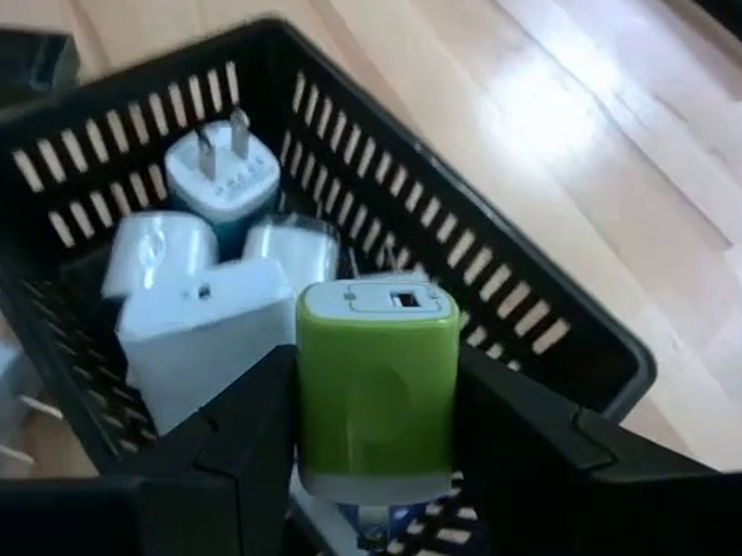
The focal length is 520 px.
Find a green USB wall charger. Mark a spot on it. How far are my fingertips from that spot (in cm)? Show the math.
Where the fingertips would meet: at (385, 376), depth ~ 10.9 cm
Green USB wall charger: at (376, 325), depth ~ 8.6 cm
Ahead = object depth - fingertip depth = 8.6 - 10.9 = -2.3 cm
Right of the fingertips ~ -0.4 cm
Down from the fingertips ~ -1.2 cm
Straight-line distance = sqrt(ahead**2 + right**2 + down**2) = sqrt((-2.3)**2 + (-0.4)**2 + (-1.2)**2) = 2.6 cm
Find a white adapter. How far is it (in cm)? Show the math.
Pixel: (219, 162)
Edges: (190, 133), (252, 221)
Span in the image = sqrt((252 - 190)**2 + (221 - 133)**2) = 108 px
Real span ~ 3.2 cm
Depth = focal length * real span / span in the image = 520 * 3.2 / 108 = 15.4 cm
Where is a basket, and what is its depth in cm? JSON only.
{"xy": [39, 176], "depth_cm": 14.7}
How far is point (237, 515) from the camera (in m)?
0.063
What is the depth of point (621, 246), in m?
0.213
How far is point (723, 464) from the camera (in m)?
0.172
